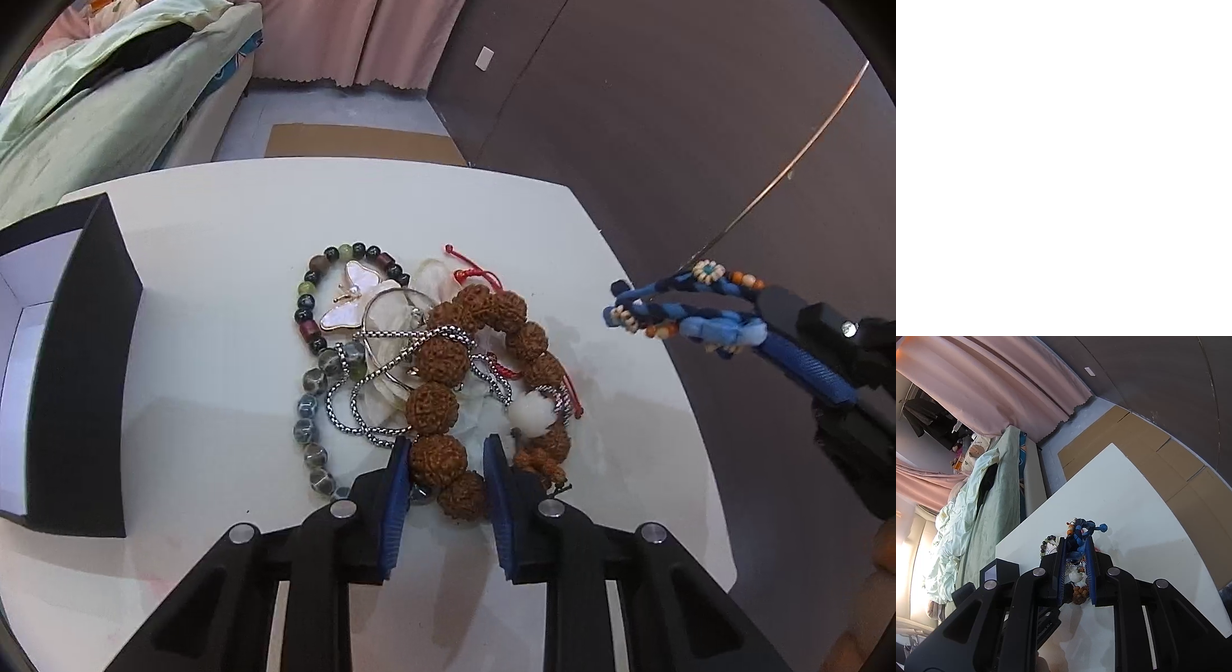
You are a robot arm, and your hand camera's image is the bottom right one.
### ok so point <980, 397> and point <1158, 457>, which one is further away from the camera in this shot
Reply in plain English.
Point <980, 397> is further.

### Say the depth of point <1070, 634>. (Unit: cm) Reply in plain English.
18.6 centimetres from the camera.

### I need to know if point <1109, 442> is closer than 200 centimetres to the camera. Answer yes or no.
yes

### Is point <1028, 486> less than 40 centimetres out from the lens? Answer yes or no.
no

